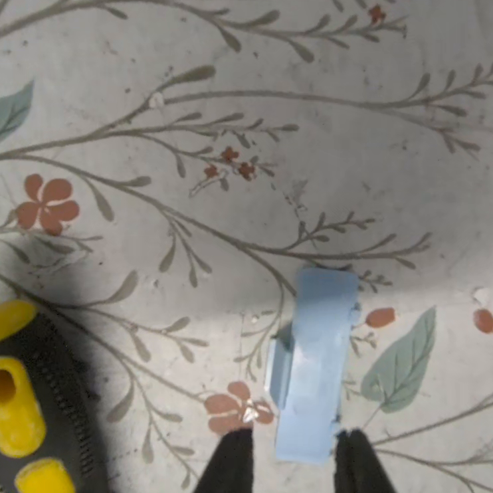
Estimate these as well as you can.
Question: What depth would a depth sensor at the camera report for the blue cover at pixel [313, 369]? Give it in centimeters.
Answer: 13.1

Question: How long is the blue cover at pixel [313, 369]? Give it in centimeters.
Answer: 5.9

Question: The blue cover at pixel [313, 369]: how wide? Give it in centimeters.
Answer: 2.3

